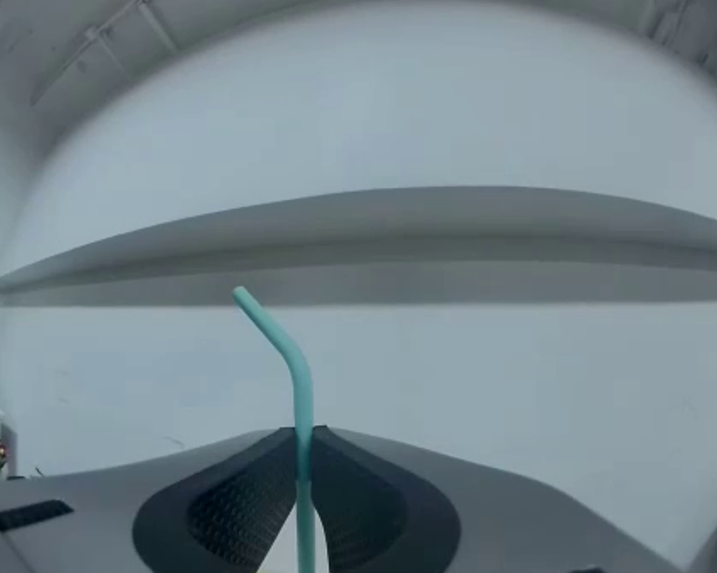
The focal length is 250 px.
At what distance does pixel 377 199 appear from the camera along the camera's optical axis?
0.449 meters

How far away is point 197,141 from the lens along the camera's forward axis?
0.531 meters

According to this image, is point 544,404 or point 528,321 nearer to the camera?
point 544,404

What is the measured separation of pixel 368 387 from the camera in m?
0.467

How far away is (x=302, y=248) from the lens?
59.2 cm

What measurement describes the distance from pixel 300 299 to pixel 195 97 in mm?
722

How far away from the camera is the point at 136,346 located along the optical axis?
0.542 m

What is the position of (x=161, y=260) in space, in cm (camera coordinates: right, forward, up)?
(-58.9, 63.6, 8.7)

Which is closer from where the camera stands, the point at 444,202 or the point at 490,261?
the point at 444,202

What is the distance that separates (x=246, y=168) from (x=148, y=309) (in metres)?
0.492

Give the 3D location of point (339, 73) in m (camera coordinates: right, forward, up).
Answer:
(-0.029, 0.563, 0.554)

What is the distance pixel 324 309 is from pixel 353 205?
8.56 inches

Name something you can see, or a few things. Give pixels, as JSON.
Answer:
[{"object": "teal bendy straw", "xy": [294, 363]}]

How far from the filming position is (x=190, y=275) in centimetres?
60.3

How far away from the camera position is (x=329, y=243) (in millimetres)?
589

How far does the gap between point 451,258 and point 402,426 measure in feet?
1.153

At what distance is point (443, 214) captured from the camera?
19.21 inches

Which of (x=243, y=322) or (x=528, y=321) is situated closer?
(x=528, y=321)
